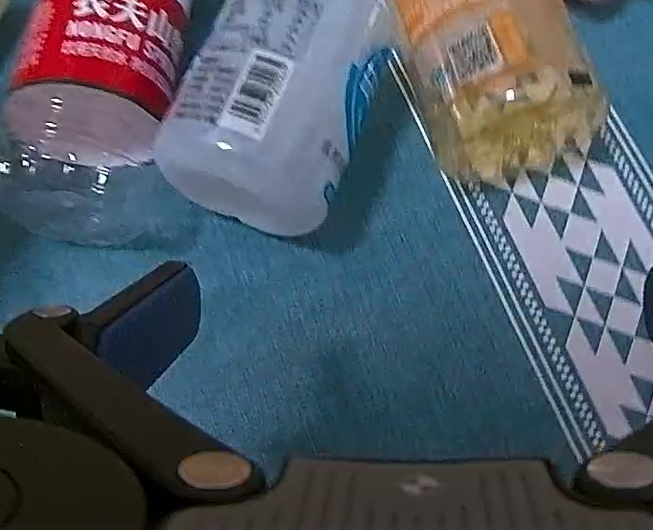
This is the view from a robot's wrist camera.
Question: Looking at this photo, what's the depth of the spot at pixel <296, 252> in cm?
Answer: about 23.6 cm

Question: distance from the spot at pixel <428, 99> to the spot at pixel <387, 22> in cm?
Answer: about 2.8 cm

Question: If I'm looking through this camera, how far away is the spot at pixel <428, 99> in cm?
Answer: about 21.1 cm

